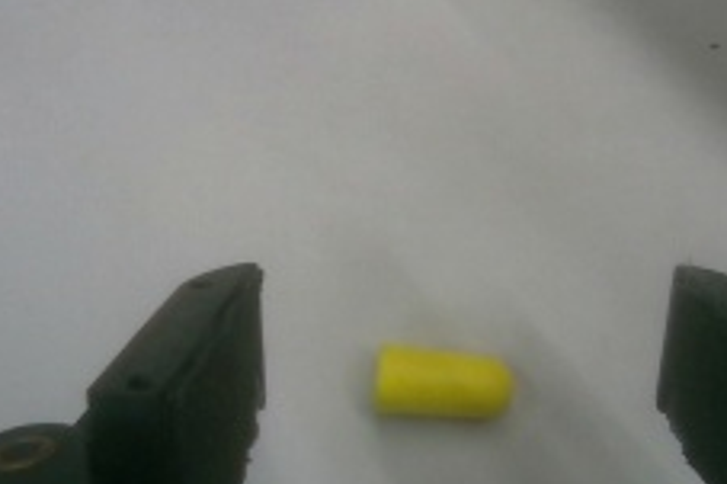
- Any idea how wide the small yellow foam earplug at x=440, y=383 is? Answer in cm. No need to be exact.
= 1
